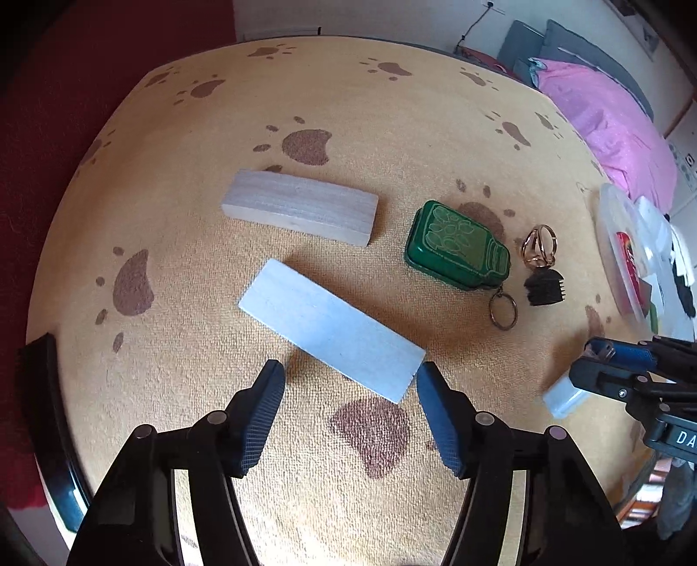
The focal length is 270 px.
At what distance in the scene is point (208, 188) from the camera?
156mm

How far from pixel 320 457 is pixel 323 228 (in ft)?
0.397

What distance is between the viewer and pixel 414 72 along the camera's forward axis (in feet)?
0.797

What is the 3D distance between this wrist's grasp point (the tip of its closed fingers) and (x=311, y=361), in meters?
0.019

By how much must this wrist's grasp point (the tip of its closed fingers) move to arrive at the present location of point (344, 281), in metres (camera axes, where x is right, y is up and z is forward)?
(-0.003, 0.042, 0.016)

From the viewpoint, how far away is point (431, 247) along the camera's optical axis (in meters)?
0.139

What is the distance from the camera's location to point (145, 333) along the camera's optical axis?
0.403 ft

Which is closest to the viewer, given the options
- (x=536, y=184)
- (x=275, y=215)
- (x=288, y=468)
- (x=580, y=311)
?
(x=288, y=468)

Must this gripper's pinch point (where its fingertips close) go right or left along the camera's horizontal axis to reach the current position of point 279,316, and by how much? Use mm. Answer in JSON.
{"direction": "left", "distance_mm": 33}

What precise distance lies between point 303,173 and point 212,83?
20.4cm

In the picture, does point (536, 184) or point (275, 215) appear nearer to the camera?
point (275, 215)

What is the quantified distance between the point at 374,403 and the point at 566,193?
29.8 centimetres

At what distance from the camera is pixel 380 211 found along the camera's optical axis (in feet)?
0.539

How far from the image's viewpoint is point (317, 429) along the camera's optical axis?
12.2 cm

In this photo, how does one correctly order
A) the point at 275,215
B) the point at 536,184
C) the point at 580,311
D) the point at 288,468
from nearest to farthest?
the point at 288,468, the point at 275,215, the point at 580,311, the point at 536,184

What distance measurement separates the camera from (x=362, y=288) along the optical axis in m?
0.147

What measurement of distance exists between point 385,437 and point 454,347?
0.063 metres

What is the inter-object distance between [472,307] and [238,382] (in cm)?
14.0

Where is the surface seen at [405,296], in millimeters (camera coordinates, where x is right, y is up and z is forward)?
(31, 0, 149)

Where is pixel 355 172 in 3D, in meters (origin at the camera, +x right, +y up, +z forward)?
(0.004, 0.085, 0.172)

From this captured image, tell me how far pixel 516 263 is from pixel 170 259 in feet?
0.767

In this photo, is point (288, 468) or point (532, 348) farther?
point (532, 348)

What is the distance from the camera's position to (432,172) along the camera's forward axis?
182 millimetres

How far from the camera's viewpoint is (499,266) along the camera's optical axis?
14.2cm

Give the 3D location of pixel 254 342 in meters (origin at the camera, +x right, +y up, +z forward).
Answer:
(-0.049, -0.024, 0.131)

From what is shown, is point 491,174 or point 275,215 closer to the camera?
point 275,215

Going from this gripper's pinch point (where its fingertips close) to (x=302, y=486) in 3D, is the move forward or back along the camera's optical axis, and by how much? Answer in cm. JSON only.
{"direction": "back", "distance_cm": 2.0}
